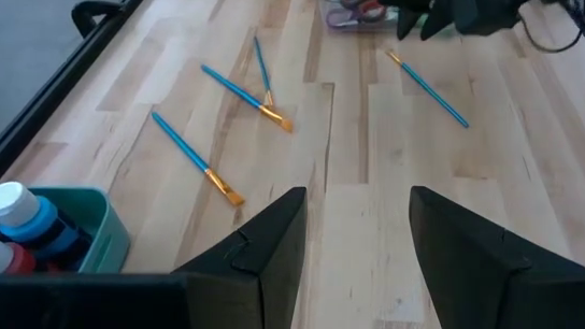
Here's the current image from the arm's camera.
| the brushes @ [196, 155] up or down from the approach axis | down |
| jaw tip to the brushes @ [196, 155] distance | 32 centimeters |
